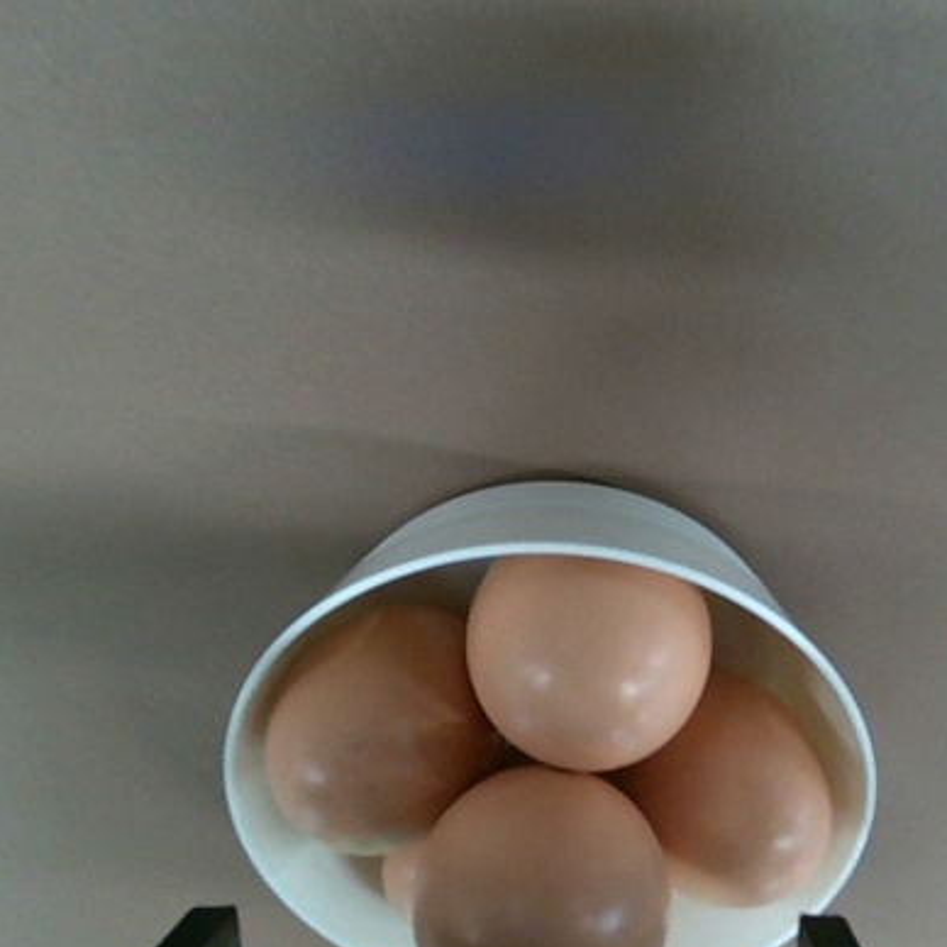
- In the photo, is the bowl at [433, 560] right or left of the brown egg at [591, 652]?
- Left
- Would a 2 cm gap between the fingers be wide enough for the brown egg? Answer yes or no.
- No
